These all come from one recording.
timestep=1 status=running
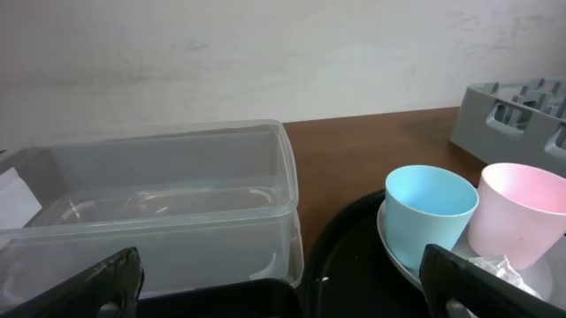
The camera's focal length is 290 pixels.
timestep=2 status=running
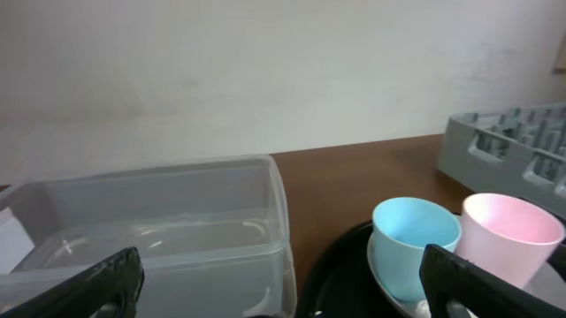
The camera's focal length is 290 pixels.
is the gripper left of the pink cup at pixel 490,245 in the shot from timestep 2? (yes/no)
yes
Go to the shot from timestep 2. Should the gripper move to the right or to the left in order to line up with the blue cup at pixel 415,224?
right
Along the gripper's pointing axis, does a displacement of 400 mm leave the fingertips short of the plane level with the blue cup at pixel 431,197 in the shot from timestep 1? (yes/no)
no
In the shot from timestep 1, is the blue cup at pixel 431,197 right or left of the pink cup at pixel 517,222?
left
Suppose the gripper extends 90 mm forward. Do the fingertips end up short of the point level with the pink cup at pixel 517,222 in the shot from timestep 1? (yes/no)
yes
